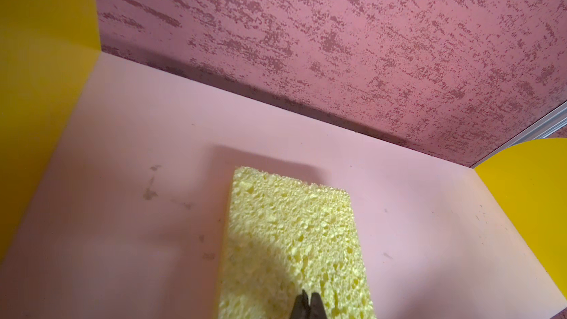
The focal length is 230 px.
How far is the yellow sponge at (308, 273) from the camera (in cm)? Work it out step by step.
True size ≈ 6.5 cm
Edge pixels: (220, 273), (365, 274)
Size in pixels = √((365 − 220)² + (274 − 273)²) = 145 px
Depth = focal length × true size ÷ size in pixels = 230 × 6.5 ÷ 145 = 10.3 cm
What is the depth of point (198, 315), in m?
0.09
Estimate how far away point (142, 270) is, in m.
0.09
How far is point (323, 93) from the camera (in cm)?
36.0
